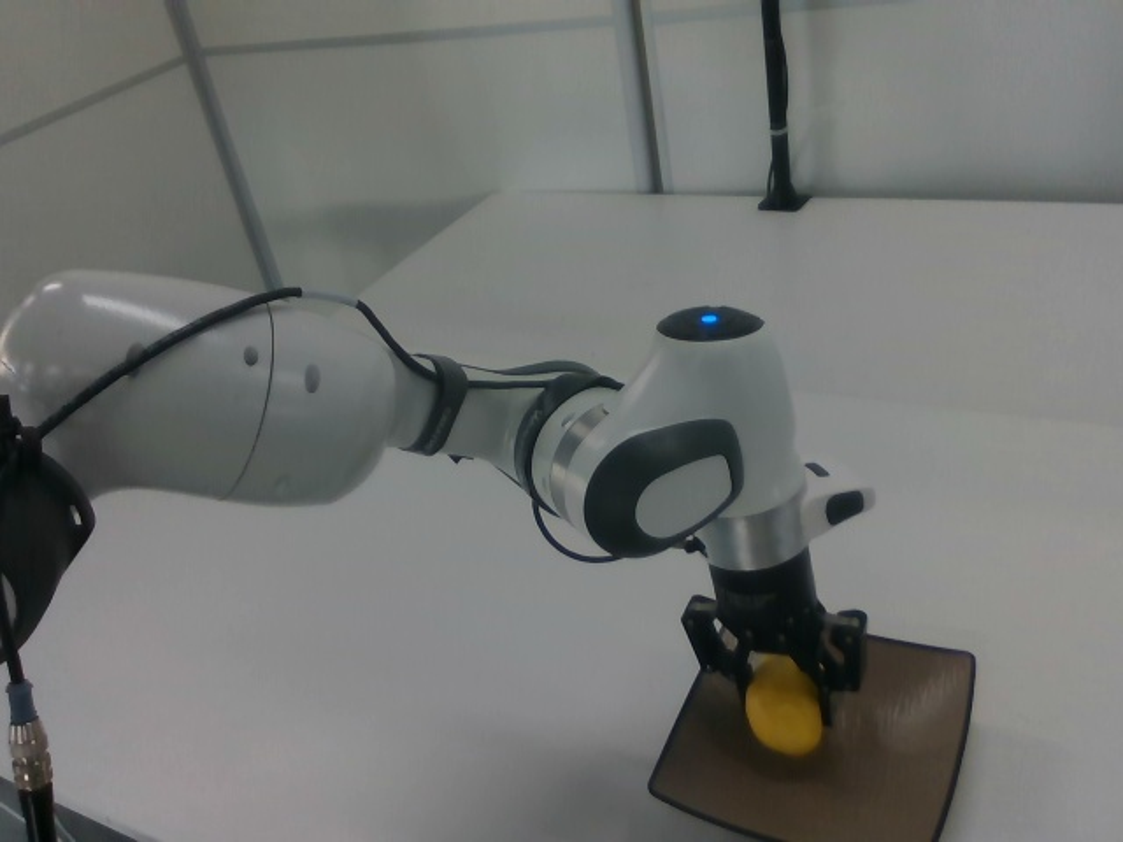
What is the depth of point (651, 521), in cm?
65.7
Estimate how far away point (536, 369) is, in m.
0.757
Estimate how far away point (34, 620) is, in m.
0.465
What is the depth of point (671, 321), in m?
0.692
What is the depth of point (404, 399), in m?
0.668
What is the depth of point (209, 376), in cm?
50.3
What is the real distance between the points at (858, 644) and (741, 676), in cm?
10.9
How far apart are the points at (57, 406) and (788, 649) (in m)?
0.540
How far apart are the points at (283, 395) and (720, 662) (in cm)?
47.3
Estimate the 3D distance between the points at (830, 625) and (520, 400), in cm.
28.6
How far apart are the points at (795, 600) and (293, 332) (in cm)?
41.9
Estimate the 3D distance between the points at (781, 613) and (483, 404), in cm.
26.2
